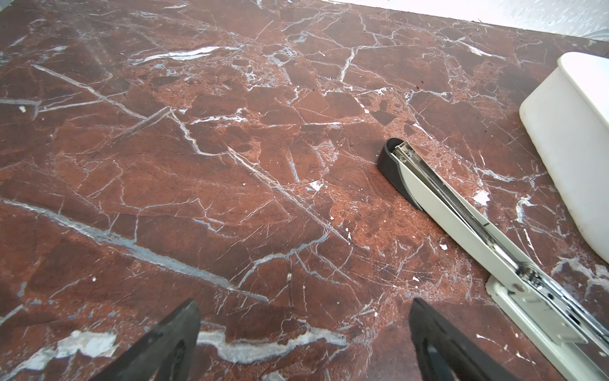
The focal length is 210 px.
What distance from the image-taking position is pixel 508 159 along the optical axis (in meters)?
0.253

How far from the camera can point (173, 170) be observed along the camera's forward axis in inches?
7.50

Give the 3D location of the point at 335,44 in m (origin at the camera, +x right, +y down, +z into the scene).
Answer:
(0.048, -0.202, 0.320)

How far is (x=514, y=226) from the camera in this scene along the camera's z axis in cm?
21.0

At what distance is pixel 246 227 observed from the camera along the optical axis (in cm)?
17.5

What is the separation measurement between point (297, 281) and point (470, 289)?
0.143 m

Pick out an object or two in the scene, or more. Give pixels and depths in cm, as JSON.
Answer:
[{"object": "long stapler", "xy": [461, 211], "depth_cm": 17.8}]

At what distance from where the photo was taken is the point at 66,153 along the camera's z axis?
0.606 feet

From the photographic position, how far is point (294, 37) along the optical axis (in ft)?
1.030

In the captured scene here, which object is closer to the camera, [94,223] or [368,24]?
[94,223]

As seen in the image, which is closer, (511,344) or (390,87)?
(511,344)

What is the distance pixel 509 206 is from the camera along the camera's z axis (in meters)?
0.221

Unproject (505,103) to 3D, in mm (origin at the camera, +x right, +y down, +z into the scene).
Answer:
(290, -115, 306)

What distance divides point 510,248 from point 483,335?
66 mm

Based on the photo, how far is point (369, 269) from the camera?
172mm

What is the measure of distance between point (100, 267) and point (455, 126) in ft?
1.232

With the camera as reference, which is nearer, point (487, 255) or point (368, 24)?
point (487, 255)

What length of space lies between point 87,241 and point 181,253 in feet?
0.222
